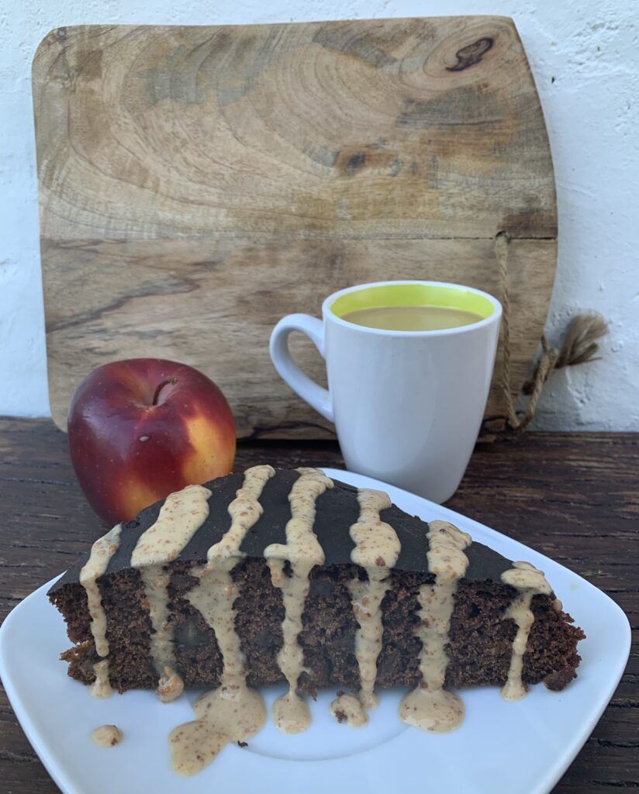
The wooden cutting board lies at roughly 53.7 cm from the camera.
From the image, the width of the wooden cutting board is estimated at 24.6 cm.
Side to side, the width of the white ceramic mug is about 9.4 cm.
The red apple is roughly 7.3 cm across.
